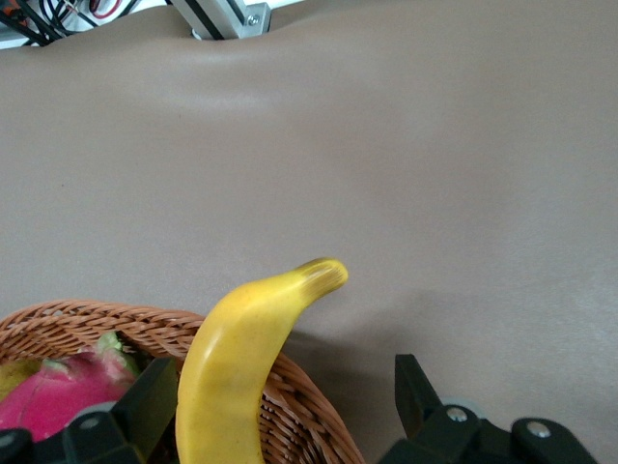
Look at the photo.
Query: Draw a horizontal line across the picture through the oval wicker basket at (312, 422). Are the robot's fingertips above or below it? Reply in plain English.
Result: The robot's fingertips appear above the oval wicker basket at (312, 422) in the picture.
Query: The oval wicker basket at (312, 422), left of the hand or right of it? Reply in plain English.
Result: For alignment with the oval wicker basket, the direction of travel is right.
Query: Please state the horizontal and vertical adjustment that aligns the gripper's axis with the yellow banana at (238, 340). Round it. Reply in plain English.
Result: You point straight at the yellow banana at (238, 340) after moving 2 cm left and 1 cm up.
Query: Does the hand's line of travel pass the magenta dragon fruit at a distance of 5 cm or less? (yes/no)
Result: no
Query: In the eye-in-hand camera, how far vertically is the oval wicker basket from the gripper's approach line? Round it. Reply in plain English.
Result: To line the gripper up with the oval wicker basket in its own frame, it must move 3 cm down.
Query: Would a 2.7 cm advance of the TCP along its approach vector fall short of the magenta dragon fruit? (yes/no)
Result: yes
